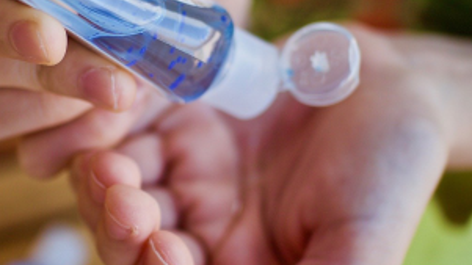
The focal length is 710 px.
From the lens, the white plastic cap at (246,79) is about 18.3 centimetres away.
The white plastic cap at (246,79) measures 2.1 centimetres across.
